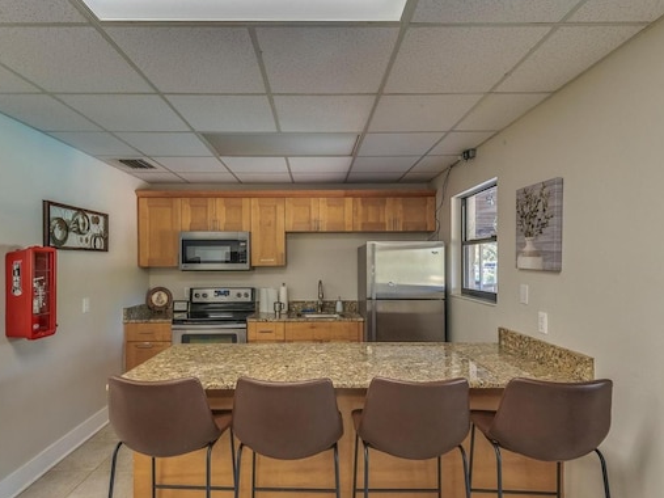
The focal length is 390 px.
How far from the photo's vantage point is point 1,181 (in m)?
2.32

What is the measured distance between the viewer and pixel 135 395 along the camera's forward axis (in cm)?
151

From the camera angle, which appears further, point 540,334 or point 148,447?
point 540,334

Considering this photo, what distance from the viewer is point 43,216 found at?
2.67 m

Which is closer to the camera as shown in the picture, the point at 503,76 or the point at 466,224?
the point at 503,76

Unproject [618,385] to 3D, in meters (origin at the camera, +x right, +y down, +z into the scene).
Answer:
(1.23, 0.59, 1.71)

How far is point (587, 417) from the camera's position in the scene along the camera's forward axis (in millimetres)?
1524

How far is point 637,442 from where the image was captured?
1615 mm

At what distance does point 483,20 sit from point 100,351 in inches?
146

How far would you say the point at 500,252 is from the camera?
109 inches

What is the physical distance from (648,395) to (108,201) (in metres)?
4.03

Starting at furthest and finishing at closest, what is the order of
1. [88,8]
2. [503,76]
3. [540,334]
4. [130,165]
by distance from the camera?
[130,165]
[540,334]
[503,76]
[88,8]

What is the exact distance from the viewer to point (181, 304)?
14.3ft

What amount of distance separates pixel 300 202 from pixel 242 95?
222cm

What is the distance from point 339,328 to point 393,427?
243cm

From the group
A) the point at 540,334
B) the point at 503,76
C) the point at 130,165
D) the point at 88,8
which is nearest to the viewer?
the point at 88,8

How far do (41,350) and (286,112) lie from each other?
7.64ft

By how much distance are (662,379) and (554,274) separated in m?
0.75

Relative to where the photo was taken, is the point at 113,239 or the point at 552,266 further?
the point at 113,239

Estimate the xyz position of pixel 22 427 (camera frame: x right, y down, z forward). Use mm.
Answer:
(-2019, 1167, 2417)

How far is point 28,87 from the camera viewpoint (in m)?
1.96

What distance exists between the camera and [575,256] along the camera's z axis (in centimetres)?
199

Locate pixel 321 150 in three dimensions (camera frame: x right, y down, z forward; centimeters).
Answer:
(-9, -81, 322)
